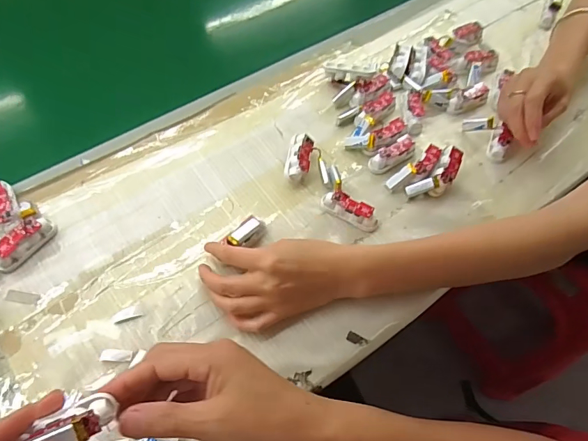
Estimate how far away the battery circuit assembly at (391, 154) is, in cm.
46.5
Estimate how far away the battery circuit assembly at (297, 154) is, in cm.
45.2
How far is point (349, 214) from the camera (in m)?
0.42
